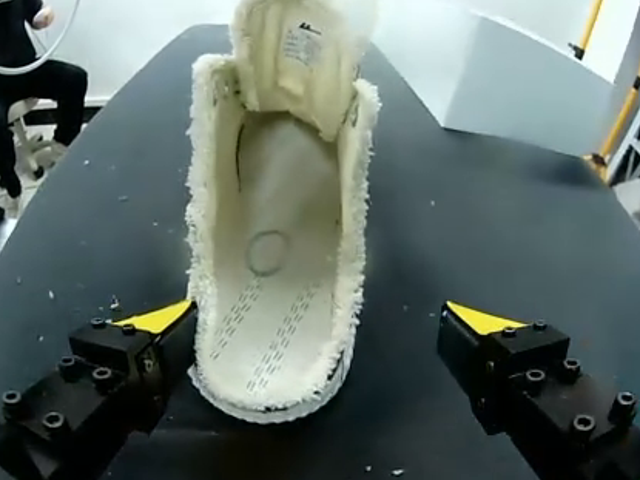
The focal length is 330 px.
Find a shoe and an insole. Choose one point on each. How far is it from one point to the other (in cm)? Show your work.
Shoe: pixel (295, 39), depth ~ 14.5 cm
Insole: pixel (270, 358), depth ~ 11.7 cm
Offset in the image plane ~ 14.1 cm
Depth offset = 14.5 - 11.7 = 2.8 cm
Distance = sqrt(offset in the image plane**2 + depth offset**2) = sqrt(14.1**2 + 2.8**2) = 14.4 cm
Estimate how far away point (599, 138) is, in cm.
38.8
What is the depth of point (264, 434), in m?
0.11
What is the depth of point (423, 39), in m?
0.40
